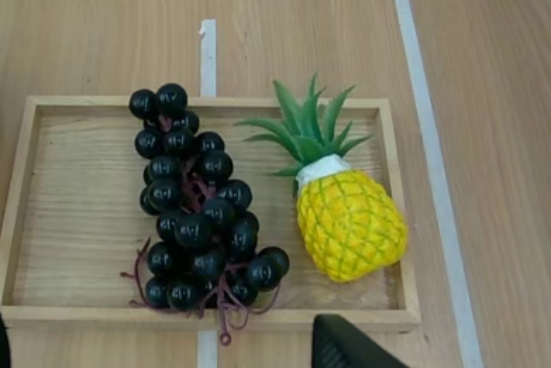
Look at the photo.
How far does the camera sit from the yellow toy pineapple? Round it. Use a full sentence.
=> From the lens, the yellow toy pineapple is about 31 centimetres away.
